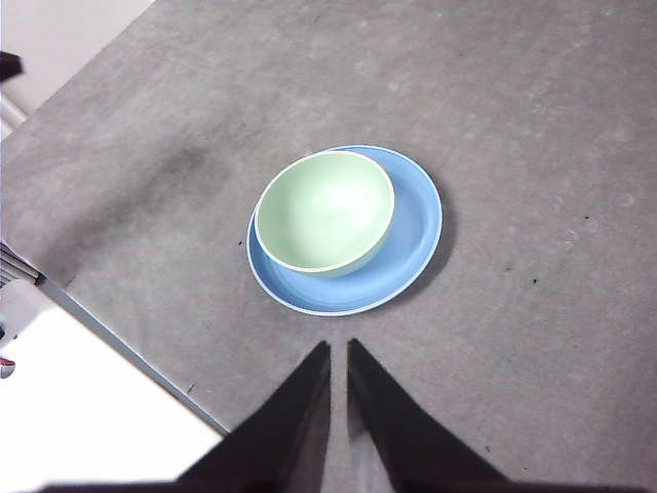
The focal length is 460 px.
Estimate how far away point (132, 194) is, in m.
0.585
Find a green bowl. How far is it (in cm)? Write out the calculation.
Location: (324, 211)
Opposite edges: (256, 213), (392, 213)
Span in the image = 392 - 256 = 136 px
True span: about 13.3 cm
Distance from the camera = focal length * true span / span in the image = 460 * 13.3 / 136 = 45.0 cm
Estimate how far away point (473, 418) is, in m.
0.367
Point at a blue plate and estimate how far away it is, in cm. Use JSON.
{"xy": [359, 292], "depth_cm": 43.6}
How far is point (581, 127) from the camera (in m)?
0.474
